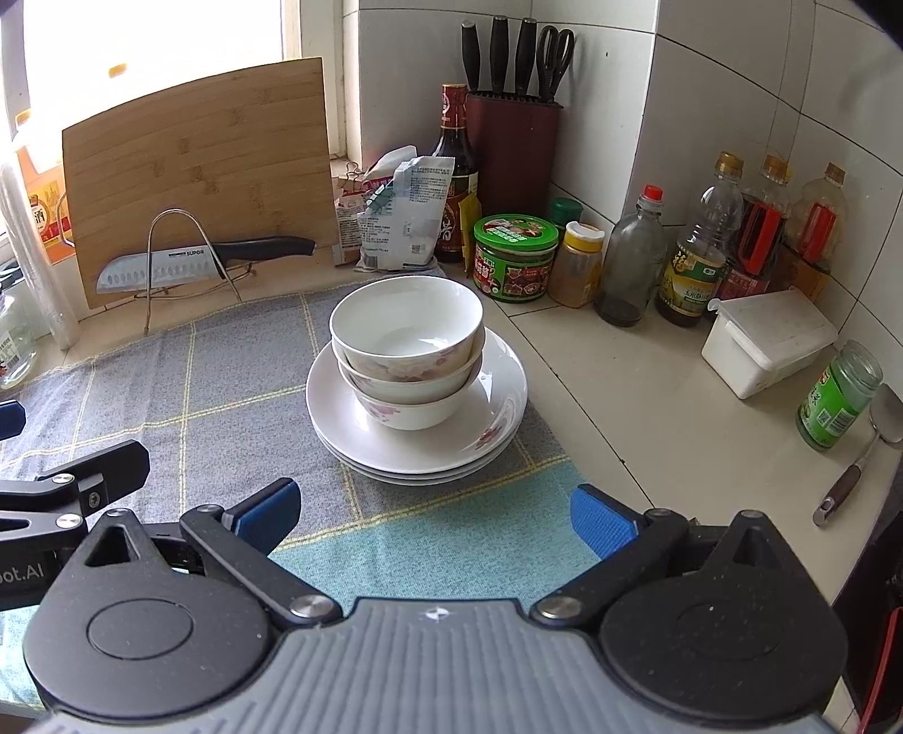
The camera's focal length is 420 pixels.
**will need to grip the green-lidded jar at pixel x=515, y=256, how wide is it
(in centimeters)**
That'd be about 9.5 cm.

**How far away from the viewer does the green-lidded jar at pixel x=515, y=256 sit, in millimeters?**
The depth is 458 mm.

